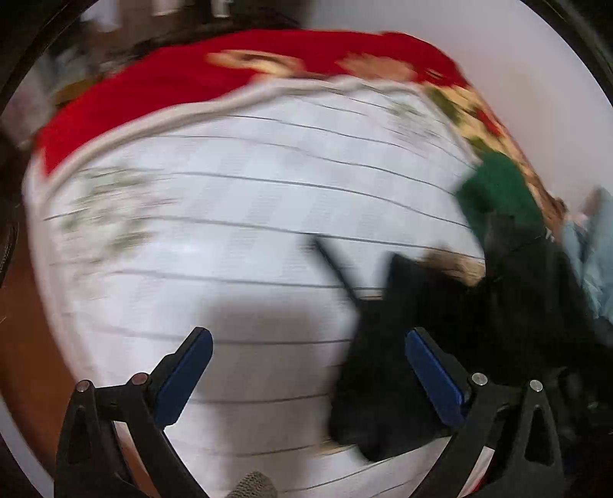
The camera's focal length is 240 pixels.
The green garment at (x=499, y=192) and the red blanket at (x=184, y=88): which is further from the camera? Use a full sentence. Comparing the red blanket at (x=184, y=88) and the green garment at (x=499, y=192), the more distant object is the green garment.
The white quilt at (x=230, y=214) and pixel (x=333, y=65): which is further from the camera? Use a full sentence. Comparing pixel (x=333, y=65) and the white quilt at (x=230, y=214), the more distant object is pixel (x=333, y=65).
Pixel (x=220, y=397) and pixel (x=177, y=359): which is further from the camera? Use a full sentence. Comparing pixel (x=177, y=359) and pixel (x=220, y=397), the more distant object is pixel (x=220, y=397).
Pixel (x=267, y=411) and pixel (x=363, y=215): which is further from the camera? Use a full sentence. Comparing pixel (x=363, y=215) and pixel (x=267, y=411), the more distant object is pixel (x=363, y=215).
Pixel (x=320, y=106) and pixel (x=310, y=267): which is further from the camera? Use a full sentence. Comparing pixel (x=310, y=267) and pixel (x=320, y=106), the more distant object is pixel (x=320, y=106).
